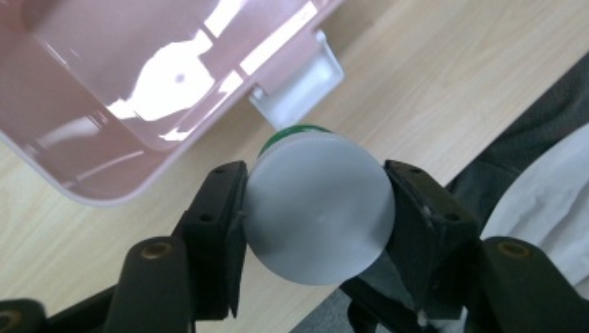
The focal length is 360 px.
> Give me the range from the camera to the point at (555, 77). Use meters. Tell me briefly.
The range from the camera to the point at (555, 77) is 0.323 meters.
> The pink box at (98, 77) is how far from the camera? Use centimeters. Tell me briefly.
The depth of the pink box at (98, 77) is 25.4 centimeters.
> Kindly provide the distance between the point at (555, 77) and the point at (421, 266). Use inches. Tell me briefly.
Going straight from the point at (555, 77) to the point at (421, 266) covers 13.2 inches.
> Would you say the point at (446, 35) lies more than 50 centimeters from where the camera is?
nope
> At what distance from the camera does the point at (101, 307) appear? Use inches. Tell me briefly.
From the lens, the point at (101, 307) is about 2.5 inches away.
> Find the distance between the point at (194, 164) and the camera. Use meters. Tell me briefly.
The point at (194, 164) sits 0.280 meters from the camera.
